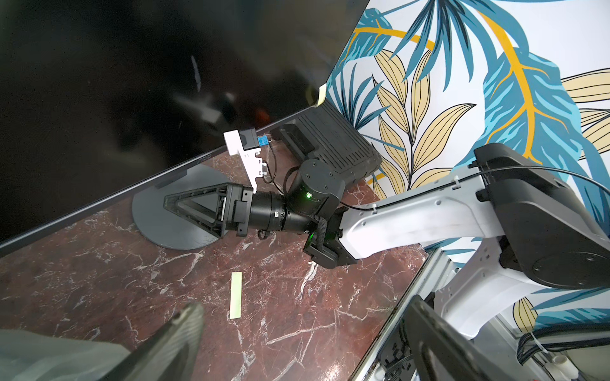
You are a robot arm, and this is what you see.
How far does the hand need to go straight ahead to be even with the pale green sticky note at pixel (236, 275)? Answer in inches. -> 9in.
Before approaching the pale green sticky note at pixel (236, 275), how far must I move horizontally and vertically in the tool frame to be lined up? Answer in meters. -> Left: 0.13m; down: 0.24m.
